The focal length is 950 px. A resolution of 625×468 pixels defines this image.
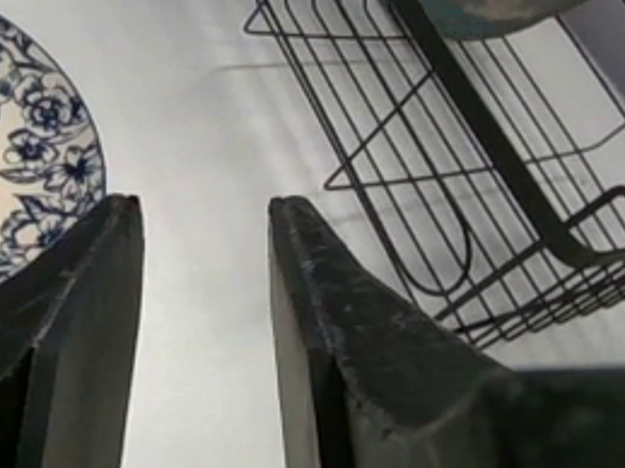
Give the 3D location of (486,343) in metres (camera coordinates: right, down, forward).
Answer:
(0.101, 0.063, 0.579)

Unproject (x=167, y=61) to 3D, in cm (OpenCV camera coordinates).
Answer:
(-8.8, -10.5, 56.2)

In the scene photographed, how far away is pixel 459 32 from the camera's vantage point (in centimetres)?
64.3

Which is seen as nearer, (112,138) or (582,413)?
(582,413)

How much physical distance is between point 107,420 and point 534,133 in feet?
2.175

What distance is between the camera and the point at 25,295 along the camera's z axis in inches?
3.95

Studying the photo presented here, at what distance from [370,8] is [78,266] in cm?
63.4

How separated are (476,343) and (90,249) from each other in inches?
18.76

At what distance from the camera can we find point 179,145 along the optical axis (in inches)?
20.95

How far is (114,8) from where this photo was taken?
22.09 inches

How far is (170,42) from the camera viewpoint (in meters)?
0.573

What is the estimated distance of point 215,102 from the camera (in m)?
0.565

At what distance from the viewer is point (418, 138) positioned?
643 millimetres

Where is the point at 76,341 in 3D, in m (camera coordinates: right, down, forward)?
(-0.024, 0.011, 0.095)

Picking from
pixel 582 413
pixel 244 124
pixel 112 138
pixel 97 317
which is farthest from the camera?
pixel 244 124

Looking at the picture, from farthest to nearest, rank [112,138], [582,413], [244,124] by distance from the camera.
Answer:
[244,124], [112,138], [582,413]

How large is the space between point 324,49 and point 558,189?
0.208m

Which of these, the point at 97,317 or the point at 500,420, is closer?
the point at 500,420

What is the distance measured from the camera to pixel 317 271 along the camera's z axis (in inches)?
4.28

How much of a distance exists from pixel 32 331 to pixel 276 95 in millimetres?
520

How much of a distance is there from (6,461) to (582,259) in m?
0.390

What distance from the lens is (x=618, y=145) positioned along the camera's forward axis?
2.642ft

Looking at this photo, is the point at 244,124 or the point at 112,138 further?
the point at 244,124
